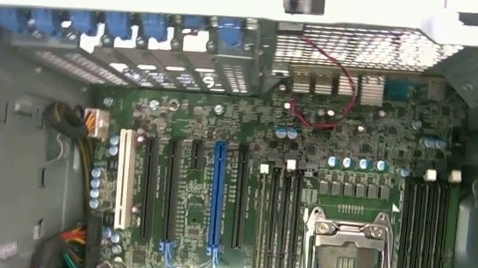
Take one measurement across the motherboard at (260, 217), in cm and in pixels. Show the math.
Actual size ≈ 30.7 cm
Edges: (104, 220), (455, 214)
Apparent size = sqrt((455 - 104)^2 + (220 - 214)^2) = 351 px
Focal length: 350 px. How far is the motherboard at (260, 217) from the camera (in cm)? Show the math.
Depth = focal length * actual size / apparent size = 350 * 30.7 / 351 = 30.6 cm
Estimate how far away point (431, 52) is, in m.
0.217
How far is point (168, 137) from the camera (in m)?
0.308
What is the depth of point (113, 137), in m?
0.303
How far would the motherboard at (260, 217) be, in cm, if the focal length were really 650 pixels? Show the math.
Depth = focal length * actual size / apparent size = 650 * 30.7 / 351 = 56.9 cm
